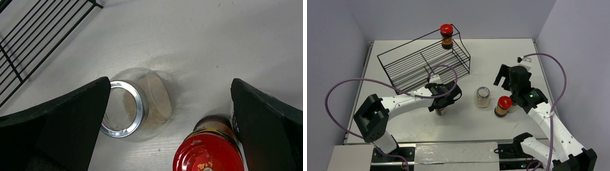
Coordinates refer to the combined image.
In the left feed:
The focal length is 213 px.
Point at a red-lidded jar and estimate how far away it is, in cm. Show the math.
Pixel: (208, 161)
Opposite edges: (176, 151), (240, 151)
Apparent size = 240 - 176 = 64 px
True size: about 5.8 cm
Distance = focal length * true size / apparent size = 213 * 5.8 / 64 = 19.3 cm
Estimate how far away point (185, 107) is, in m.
0.334
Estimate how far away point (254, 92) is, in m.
0.112
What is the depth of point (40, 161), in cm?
7.8
